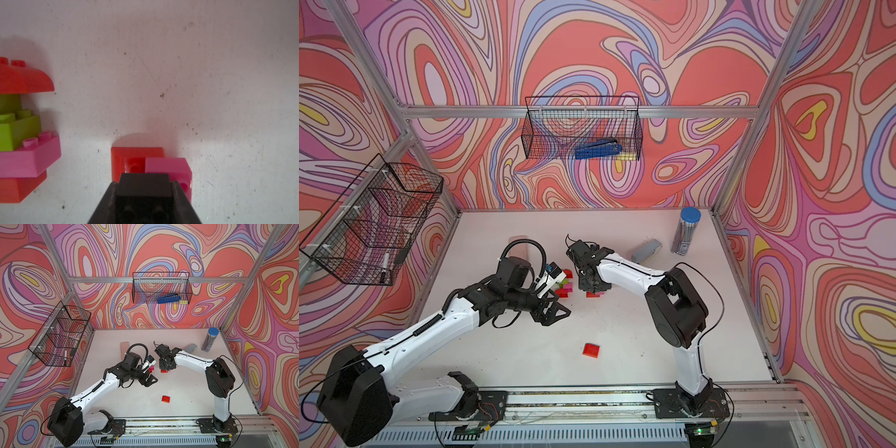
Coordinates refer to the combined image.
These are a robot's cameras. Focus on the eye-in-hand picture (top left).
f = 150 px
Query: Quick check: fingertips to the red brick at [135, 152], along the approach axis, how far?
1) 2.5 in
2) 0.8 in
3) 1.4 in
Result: 3) 1.4 in
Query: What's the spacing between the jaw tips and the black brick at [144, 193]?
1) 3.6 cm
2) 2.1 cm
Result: 2) 2.1 cm
